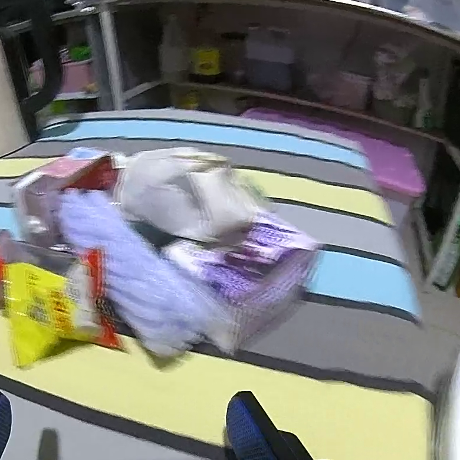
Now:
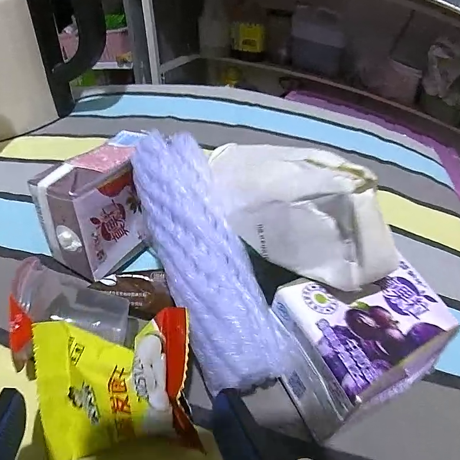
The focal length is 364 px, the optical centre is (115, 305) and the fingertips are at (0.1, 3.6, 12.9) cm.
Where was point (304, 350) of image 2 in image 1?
[188, 280]
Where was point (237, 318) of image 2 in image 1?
[141, 273]
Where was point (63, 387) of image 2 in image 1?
[24, 307]
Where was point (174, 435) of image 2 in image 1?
[100, 328]
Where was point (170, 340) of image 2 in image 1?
[91, 268]
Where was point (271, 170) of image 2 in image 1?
[149, 166]
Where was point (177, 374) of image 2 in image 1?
[96, 289]
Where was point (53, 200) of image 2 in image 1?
[26, 197]
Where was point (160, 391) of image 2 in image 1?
[87, 299]
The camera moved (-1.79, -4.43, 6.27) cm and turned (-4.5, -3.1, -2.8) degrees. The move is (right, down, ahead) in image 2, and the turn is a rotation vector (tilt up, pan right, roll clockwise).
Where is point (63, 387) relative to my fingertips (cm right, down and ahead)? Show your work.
Same point in image 1: (24, 307)
Lens distortion: small
Without the rotation = (24, 307) rotated by (4.5, 3.1, 2.8) degrees = (45, 275)
Shift in y = 275 − 387 = -112 px
Pixels from centre = 275 − 305 = -30 px
Depth = (focal length × move down − pixels from centre × move ahead) / shift = (364 × (-4.43) − (-30) × 6.27) / (-112) = (-1612.52 − (-188.1)) / (-112) = -1424.42 / (-112) = 12.7 cm
Right of the camera = (x − centre x) × depth / focal length = (63 − 115) × 12.7 / 364 = -1.8 cm
Down from the camera = (y − centre y) × depth / focal length = (387 − 305) × 12.7 / 364 = 2.9 cm
From the fingertips = (right, down, depth) − fingertips = (-1.8, 2.9, 12.7) − (0.1, 3.6, 12.9) = (-1.9, -0.7, -0.2) cm
Is that point where the fingertips would close? yes
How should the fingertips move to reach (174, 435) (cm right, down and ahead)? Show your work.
Same point in image 1: (100, 328)
Lens distortion: small
Without the rotation = (100, 328) rotated by (4.5, 3.1, 2.8) degrees = (119, 299)
Shift in y = 299 − 435 = -136 px
Pixels from centre = 299 − 305 = -6 px
Depth = (focal length × move down − pixels from centre × move ahead) / shift = (364 × (-4.43) − (-6) × 6.27) / (-136) = (-1612.52 − (-37.62)) / (-136) = -1574.9 / (-136) = 11.6 cm
Right of the camera ≈ 2.0 cm
Down from the camera ≈ 4.3 cm
From the fingertips = (right, down, depth) − fingertips = (2.0, 4.3, 11.6) − (0.1, 3.6, 12.9) = (1.9, 0.7, -1.3) cm
Is that point where the fingertips would close? yes
